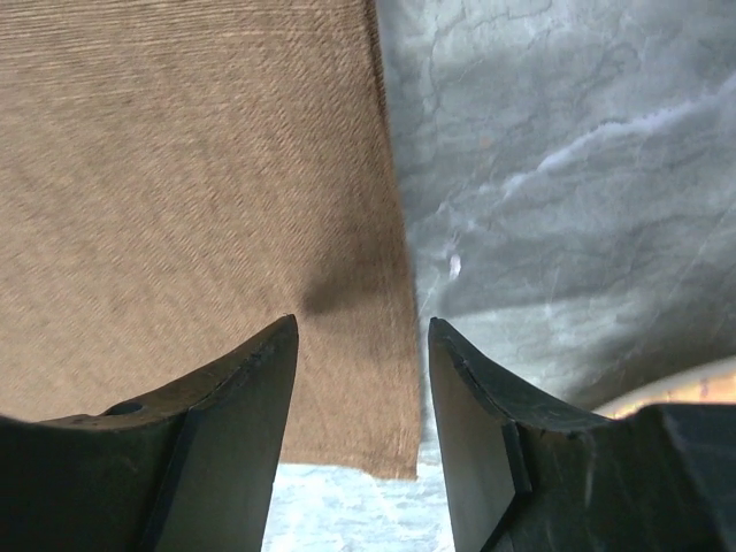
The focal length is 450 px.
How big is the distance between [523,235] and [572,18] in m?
0.056

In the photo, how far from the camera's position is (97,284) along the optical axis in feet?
0.526

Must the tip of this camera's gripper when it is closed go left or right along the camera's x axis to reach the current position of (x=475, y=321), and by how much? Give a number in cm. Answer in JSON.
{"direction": "right", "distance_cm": 3.9}

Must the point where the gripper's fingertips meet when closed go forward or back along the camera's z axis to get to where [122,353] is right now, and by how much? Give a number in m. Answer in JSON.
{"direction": "forward", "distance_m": 0.035}

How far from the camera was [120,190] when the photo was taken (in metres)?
0.133

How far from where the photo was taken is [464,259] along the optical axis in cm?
13.9

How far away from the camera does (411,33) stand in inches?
3.91

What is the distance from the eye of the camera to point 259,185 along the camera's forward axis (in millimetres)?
128

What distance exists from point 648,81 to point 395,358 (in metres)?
0.118

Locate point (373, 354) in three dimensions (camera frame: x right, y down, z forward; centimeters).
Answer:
(-0.2, 3.1, 17.3)

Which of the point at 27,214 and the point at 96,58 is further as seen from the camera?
the point at 27,214

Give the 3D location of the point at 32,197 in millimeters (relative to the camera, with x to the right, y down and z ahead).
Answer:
(-106, -23, 138)

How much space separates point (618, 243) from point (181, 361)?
16.6cm

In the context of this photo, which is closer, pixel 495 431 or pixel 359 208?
pixel 495 431

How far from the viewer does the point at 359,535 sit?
0.299 meters

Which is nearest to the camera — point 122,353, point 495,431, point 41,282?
point 495,431

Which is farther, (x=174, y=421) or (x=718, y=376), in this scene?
(x=718, y=376)

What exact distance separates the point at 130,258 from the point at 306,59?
92mm

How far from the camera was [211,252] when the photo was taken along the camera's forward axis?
14.6cm

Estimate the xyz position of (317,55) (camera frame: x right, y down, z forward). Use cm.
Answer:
(-1.4, -5.0, 10.4)

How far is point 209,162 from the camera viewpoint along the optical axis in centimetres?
12.5

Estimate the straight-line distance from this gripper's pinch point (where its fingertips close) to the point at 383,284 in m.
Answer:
0.017

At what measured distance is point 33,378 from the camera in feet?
0.661

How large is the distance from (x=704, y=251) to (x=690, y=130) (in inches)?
1.60

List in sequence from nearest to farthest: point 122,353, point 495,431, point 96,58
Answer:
1. point 495,431
2. point 96,58
3. point 122,353

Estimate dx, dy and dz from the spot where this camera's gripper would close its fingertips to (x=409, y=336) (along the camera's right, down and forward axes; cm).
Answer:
(1.7, 0.4, 1.6)

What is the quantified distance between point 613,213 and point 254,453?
0.365ft
